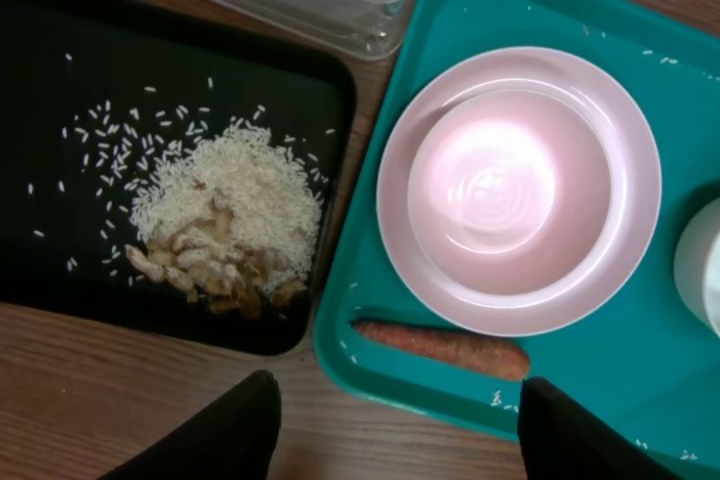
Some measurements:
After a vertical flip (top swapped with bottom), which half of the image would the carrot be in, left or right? right
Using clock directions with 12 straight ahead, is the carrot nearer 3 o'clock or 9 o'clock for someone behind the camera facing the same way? 3 o'clock
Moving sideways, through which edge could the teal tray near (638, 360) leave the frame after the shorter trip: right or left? right
